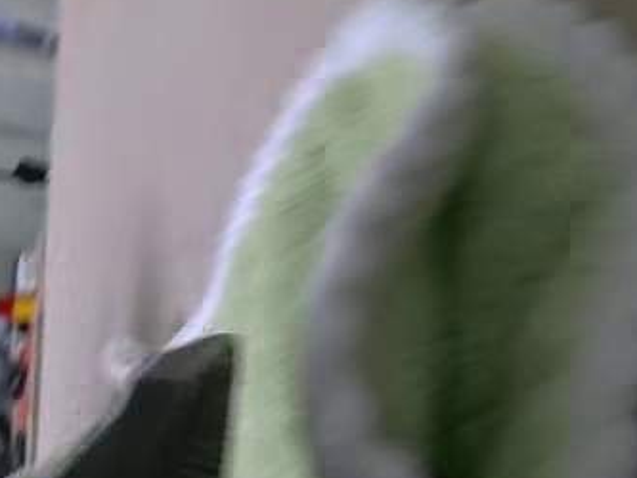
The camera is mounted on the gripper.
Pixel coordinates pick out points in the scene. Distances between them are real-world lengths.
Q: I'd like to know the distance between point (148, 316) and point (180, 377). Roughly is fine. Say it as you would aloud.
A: Twenty-seven centimetres
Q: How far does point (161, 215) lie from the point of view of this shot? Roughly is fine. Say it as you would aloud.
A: Thirty-four centimetres
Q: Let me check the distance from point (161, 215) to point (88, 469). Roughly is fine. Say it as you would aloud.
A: Twenty-seven centimetres
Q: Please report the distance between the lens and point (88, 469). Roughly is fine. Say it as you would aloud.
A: Seven centimetres
